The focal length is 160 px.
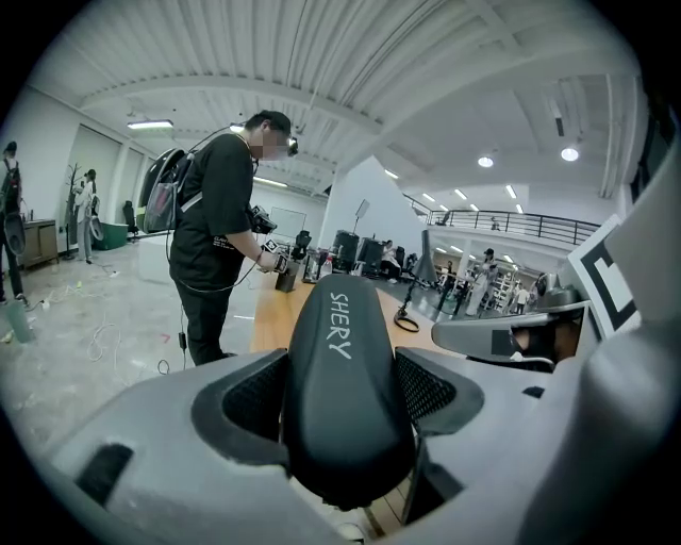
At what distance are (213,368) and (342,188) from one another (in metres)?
4.005

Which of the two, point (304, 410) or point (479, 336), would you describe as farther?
point (479, 336)

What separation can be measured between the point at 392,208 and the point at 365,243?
1.469m

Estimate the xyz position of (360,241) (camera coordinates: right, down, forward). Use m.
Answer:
(0.504, -0.780, 4.046)

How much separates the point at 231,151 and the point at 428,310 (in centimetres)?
349.6

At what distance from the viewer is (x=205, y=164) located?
407mm

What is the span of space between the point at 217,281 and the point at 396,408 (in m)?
0.769

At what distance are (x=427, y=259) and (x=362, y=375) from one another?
0.829 metres

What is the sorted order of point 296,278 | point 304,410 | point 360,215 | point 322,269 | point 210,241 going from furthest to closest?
point 360,215 → point 296,278 → point 322,269 → point 210,241 → point 304,410

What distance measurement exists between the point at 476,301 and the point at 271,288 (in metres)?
4.549

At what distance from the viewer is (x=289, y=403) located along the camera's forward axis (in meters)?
0.069

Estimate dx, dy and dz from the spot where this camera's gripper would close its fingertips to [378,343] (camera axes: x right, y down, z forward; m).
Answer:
(0.016, -0.009, -0.016)

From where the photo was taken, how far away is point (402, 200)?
4.499m

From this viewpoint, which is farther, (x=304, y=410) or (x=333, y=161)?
(x=333, y=161)

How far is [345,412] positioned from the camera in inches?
2.43

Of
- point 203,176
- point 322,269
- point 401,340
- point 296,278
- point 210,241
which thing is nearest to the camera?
point 203,176

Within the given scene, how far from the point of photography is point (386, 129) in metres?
1.775

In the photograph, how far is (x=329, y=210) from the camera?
11.533ft

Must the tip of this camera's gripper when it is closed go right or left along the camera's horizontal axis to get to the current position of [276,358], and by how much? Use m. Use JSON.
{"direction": "left", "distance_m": 0.045}

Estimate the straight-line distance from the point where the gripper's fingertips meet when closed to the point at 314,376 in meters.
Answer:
0.043

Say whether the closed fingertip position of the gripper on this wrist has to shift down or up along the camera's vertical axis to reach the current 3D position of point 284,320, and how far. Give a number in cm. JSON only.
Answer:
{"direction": "down", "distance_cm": 13.5}

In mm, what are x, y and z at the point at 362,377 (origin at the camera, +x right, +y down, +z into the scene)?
(12, 56, 76)

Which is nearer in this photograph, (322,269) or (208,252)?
(208,252)

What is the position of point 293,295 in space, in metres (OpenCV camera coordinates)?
(-0.251, 0.127, 0.830)

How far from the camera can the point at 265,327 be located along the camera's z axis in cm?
50.6

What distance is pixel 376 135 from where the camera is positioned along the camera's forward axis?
6.479 feet

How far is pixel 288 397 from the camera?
2.83 inches
